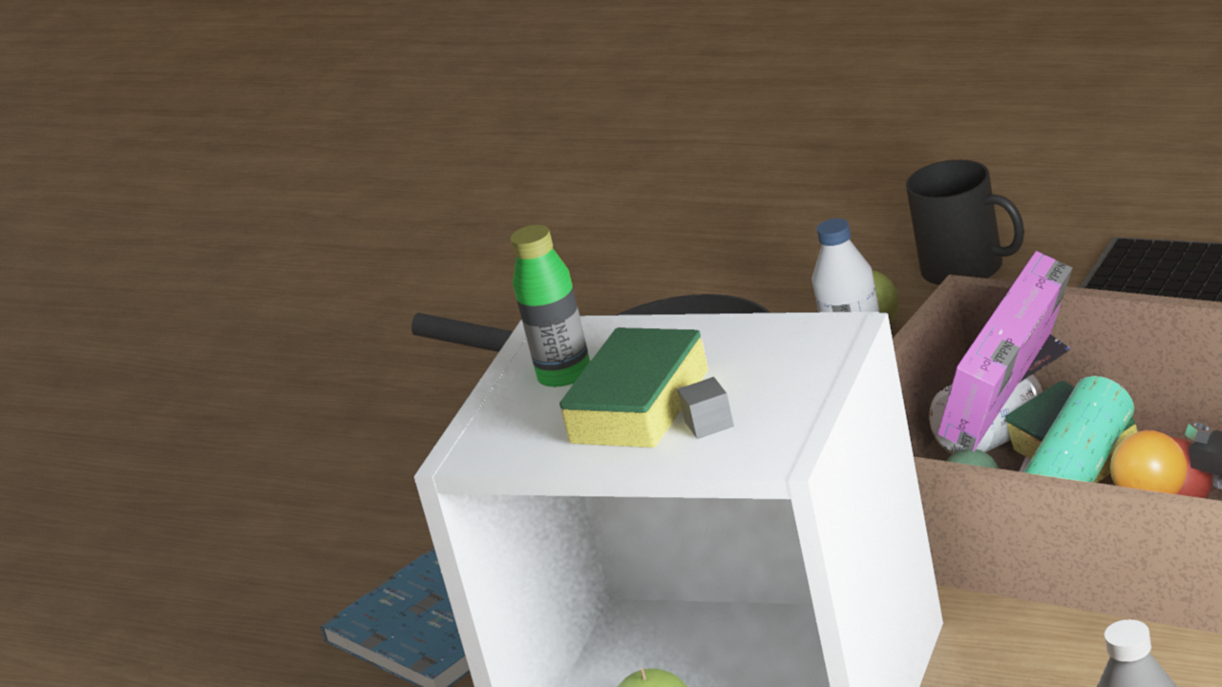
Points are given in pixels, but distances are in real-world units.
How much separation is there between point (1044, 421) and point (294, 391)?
2.777ft

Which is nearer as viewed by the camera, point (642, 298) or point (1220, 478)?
point (1220, 478)

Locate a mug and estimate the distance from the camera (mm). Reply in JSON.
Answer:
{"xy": [958, 220], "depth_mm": 2632}

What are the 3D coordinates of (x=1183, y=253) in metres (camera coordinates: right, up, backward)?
(0.561, 0.088, -2.600)

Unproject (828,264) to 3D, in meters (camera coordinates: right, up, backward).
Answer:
(0.202, 0.073, -2.468)

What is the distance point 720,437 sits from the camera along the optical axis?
1.94 m

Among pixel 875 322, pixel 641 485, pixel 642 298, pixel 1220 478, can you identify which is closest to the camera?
pixel 641 485

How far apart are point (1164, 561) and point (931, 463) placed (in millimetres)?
207

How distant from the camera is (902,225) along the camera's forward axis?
2.81 m

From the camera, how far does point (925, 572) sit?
84.09 inches

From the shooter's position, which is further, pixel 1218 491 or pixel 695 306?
pixel 695 306

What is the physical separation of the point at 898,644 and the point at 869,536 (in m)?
0.12

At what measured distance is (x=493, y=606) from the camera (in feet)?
6.78

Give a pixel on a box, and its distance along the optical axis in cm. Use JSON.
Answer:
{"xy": [1003, 351], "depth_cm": 223.5}

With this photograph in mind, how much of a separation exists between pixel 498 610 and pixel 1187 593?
1.779 ft

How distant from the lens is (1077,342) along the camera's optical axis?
2.39 meters

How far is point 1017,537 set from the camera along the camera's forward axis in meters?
2.15

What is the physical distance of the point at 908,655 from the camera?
6.850 feet

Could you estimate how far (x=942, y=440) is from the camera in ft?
7.69
